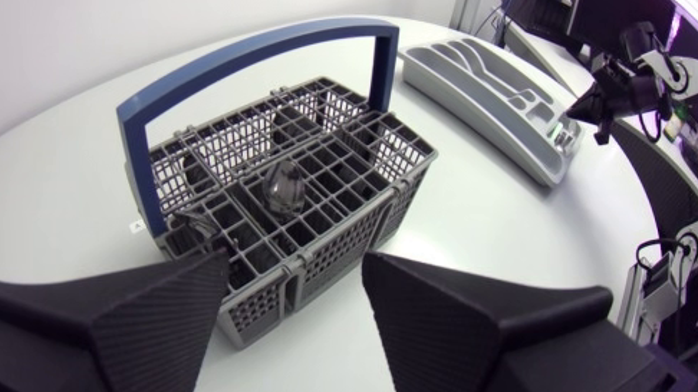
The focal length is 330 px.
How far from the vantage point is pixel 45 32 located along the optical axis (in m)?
0.316

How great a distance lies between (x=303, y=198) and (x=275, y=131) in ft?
0.242

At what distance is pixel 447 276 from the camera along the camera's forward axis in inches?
2.89

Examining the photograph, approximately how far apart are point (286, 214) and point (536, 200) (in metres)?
0.399

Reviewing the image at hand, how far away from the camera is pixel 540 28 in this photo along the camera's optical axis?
3.523 ft

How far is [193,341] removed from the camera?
7.3 cm

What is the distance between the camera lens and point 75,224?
0.281 m

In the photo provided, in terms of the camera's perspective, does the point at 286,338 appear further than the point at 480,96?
No

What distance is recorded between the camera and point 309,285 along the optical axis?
251mm

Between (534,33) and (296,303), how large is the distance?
1418 millimetres

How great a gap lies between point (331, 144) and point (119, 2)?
0.511 meters

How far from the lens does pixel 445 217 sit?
38.7 cm

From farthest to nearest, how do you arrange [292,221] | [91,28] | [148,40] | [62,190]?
[148,40], [91,28], [62,190], [292,221]

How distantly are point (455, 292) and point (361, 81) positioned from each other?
546 mm

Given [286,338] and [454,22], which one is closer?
[286,338]

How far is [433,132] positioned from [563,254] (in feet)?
0.895

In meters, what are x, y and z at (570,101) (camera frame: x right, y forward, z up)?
(0.628, 0.723, 0.242)

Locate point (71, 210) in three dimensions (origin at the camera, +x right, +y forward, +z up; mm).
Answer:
(-333, 290, -24)

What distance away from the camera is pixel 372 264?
0.342 ft

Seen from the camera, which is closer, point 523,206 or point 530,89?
point 523,206

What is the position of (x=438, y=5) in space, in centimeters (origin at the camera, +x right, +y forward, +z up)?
(39.4, 112.5, 75.6)

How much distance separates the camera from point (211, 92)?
474 millimetres

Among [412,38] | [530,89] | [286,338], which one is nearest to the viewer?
[286,338]
